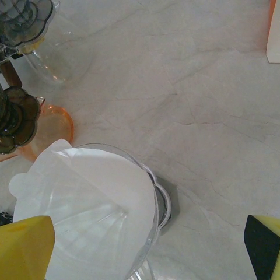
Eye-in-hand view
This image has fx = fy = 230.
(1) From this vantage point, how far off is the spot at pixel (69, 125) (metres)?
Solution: Depth: 0.400 m.
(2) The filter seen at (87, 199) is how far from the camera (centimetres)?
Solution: Estimated at 20.6 cm.
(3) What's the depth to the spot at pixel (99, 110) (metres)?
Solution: It's 0.393 m away.
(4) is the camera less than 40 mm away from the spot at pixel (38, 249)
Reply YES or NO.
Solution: NO
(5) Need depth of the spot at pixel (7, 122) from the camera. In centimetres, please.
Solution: That's 29.7 cm.
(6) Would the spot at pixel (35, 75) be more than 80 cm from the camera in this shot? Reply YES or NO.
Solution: NO
